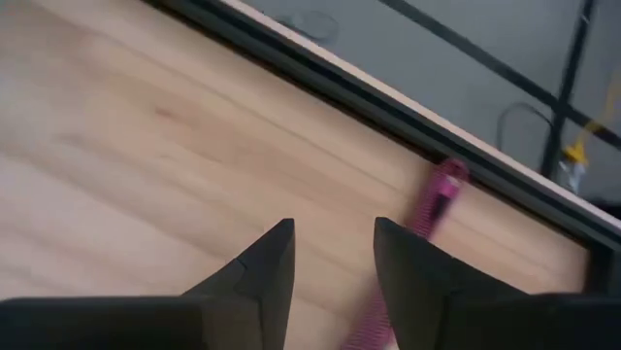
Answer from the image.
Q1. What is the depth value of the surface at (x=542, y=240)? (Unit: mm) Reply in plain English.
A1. The image puts the surface at (x=542, y=240) at a depth of 254 mm.

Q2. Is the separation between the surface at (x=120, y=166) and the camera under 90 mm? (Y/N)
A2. N

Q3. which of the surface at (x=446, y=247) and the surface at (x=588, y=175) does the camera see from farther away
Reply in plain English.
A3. Ranking the surface at (x=446, y=247) and the surface at (x=588, y=175) by depth, the farther comes out as the surface at (x=588, y=175).

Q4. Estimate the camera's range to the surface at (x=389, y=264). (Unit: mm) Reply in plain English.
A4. Measured from the camera, the surface at (x=389, y=264) is 90 mm away.

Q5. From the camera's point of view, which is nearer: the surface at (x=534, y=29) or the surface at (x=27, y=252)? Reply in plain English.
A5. For the surface at (x=534, y=29) versus the surface at (x=27, y=252), closer to the camera is the surface at (x=27, y=252).

